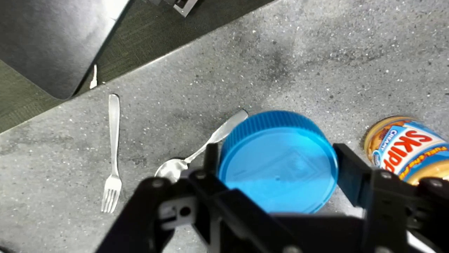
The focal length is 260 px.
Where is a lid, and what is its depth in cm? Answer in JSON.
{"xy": [279, 168], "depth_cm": 14.4}
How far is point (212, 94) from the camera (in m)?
0.323
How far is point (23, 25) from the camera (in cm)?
30.8
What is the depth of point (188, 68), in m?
0.310
